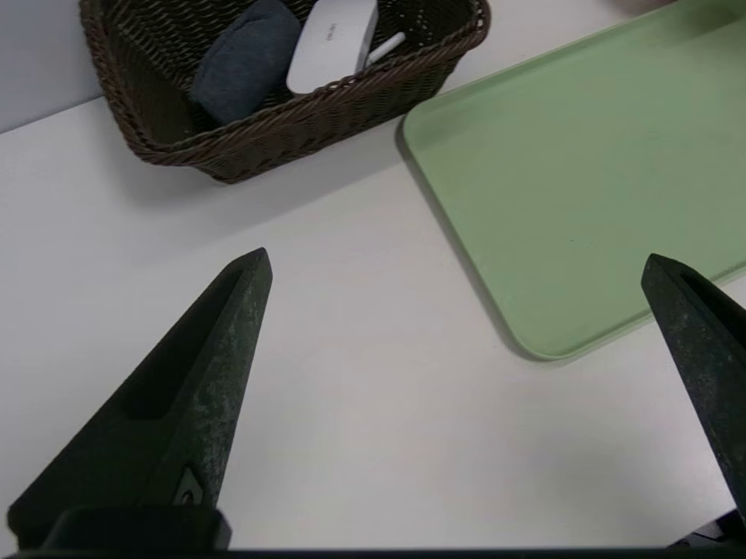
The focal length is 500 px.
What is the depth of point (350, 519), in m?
0.36
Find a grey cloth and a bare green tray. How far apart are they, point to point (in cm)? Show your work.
Grey cloth: at (242, 68), depth: about 43.3 cm
Bare green tray: at (667, 142), depth: about 45.6 cm
Gap across the image: about 38.5 cm
Depth gap = 45.6 - 43.3 = 2.3 cm
Distance = sqrt(gap across the image^2 + depth gap^2) = sqrt(38.5^2 + 2.3^2) = 38.6 cm
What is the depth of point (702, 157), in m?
0.45
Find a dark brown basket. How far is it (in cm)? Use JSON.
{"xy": [149, 36], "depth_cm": 44.5}
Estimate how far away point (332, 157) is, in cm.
47.0
